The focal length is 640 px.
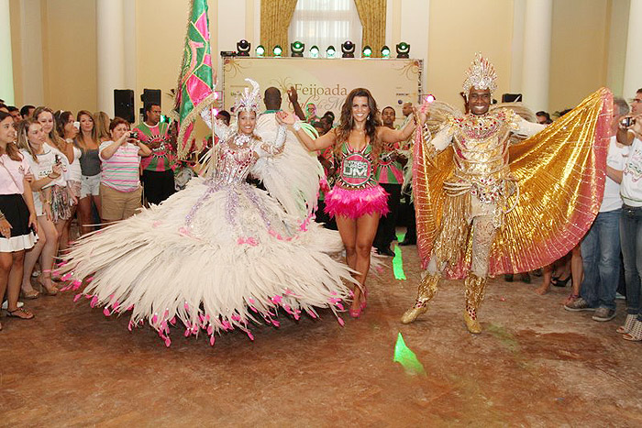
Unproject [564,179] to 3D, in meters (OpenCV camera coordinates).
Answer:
(1.82, -0.26, 4.82)

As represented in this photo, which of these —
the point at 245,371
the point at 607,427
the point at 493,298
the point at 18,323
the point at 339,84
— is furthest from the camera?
the point at 339,84

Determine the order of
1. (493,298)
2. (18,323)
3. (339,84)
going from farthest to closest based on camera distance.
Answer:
1. (339,84)
2. (493,298)
3. (18,323)

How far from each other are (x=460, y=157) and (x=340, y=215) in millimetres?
1017

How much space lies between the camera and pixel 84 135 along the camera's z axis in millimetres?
6953

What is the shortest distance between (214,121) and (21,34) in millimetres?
10435

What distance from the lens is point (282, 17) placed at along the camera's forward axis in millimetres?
14312

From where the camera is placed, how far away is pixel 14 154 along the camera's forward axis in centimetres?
473

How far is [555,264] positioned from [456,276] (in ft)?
6.73

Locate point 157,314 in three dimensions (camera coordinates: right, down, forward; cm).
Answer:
(-106, 65, 416)

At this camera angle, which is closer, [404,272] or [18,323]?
[18,323]

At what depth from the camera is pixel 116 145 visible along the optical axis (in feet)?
21.1

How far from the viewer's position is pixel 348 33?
1465 cm

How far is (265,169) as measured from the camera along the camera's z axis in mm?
5316

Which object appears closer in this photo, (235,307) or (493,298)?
(235,307)

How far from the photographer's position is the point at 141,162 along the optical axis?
7930 millimetres

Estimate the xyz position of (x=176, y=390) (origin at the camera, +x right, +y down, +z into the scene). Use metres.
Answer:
(-0.82, 1.01, 3.68)

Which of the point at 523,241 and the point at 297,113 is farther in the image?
the point at 297,113

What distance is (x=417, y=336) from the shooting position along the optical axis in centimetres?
467

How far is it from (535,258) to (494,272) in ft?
1.05

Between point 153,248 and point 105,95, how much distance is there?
351 inches

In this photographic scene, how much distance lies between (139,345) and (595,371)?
300cm

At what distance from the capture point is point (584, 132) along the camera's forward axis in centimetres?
472
